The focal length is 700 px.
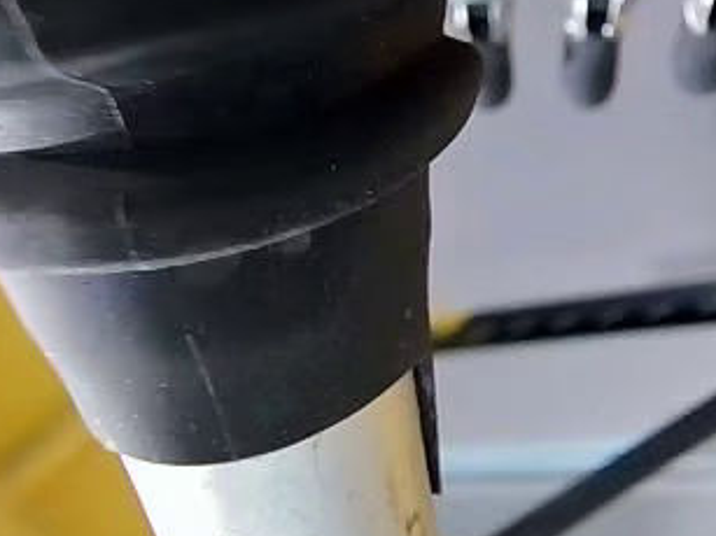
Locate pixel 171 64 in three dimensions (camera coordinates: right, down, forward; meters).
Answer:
(-0.014, -0.016, 0.058)

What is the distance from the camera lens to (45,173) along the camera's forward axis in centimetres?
6.7

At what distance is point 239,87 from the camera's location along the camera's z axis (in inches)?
2.43

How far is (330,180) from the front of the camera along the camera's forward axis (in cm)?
6.7

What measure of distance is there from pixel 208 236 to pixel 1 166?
0.019m

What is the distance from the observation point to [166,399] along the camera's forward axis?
0.297 ft

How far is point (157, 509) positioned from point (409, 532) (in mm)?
34

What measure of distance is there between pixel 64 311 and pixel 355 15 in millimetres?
46

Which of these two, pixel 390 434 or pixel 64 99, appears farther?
pixel 390 434

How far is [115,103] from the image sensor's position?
6.2 centimetres

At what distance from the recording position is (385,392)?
0.314 feet

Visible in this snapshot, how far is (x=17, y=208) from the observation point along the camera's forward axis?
6.8 cm

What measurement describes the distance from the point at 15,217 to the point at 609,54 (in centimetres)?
16.5

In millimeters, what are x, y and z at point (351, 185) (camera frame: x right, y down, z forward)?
(-1, -8, 68)

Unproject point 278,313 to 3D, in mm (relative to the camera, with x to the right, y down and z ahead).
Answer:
(-8, 5, 83)

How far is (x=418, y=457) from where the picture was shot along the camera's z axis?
10.6 cm

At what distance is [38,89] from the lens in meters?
0.061

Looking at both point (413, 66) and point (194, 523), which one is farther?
point (194, 523)

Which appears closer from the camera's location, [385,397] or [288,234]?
[288,234]
